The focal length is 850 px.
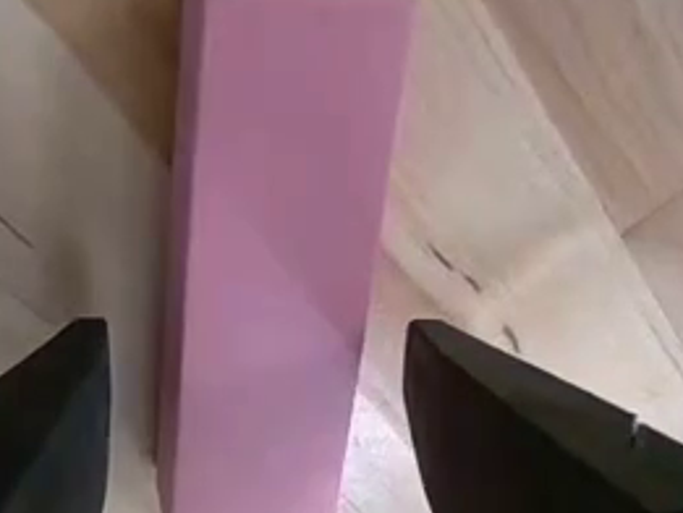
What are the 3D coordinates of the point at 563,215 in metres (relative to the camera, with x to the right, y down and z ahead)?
(0.033, -0.006, 0.135)

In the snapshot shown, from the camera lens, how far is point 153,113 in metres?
0.11

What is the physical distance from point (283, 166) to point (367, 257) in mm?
16

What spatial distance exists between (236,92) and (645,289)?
0.08 m

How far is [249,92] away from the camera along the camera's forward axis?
0.09 m

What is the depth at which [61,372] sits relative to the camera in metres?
0.08

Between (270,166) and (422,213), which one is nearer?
(270,166)

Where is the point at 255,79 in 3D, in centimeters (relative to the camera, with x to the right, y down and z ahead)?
(-0.9, -1.9, 9.1)

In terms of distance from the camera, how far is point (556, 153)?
5.10 inches

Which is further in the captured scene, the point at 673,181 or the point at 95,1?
the point at 673,181

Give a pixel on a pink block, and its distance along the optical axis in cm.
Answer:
(273, 234), 9.9 cm

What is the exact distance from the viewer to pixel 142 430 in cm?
12.8

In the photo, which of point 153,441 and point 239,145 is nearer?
point 239,145

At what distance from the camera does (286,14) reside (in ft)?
0.29

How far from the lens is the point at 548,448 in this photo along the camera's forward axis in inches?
3.06

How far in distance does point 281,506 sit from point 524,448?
0.05 meters

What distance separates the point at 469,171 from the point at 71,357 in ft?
0.21

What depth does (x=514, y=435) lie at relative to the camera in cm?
8.3
